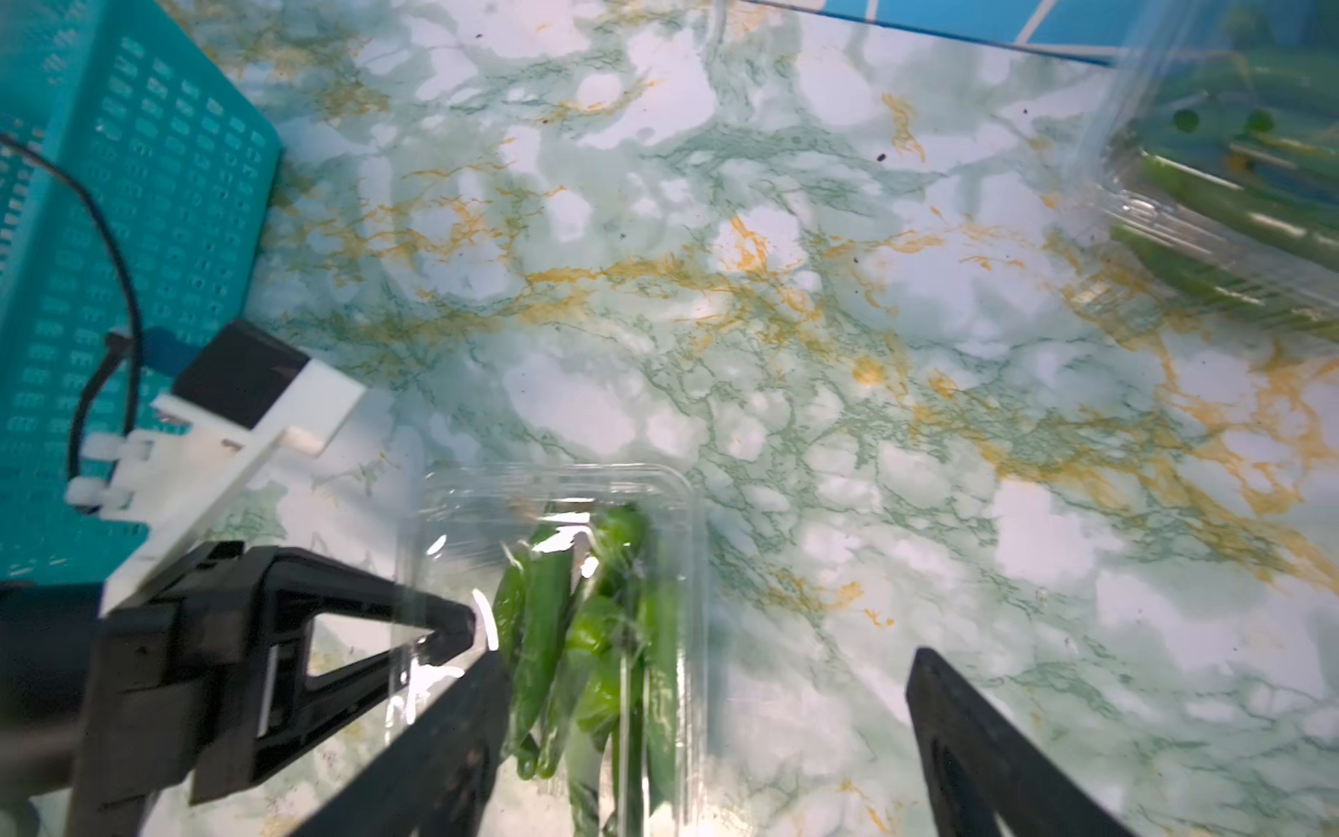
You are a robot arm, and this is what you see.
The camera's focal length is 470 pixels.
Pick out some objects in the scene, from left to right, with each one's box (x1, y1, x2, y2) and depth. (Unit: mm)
1. clear plastic container: [388, 465, 706, 837], 237 mm
2. green chili pepper: [492, 550, 526, 671], 234 mm
3. green chili pepper: [506, 526, 573, 752], 235 mm
4. green chili pepper: [516, 734, 539, 780], 219 mm
5. green chili pepper: [639, 581, 679, 803], 234 mm

